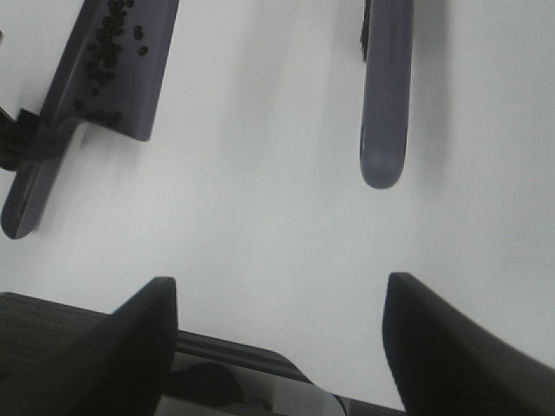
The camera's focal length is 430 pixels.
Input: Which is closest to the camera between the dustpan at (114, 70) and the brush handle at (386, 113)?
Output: Looks like the brush handle.
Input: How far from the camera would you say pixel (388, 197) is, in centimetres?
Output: I'd say 38.8 cm.
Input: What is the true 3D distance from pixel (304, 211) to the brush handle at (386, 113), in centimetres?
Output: My estimate is 15.8 cm.
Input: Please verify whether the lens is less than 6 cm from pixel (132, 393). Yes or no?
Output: No
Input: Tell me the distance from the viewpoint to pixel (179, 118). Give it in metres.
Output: It's about 0.444 m away.
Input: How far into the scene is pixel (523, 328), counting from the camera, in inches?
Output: Estimated at 13.9 in.
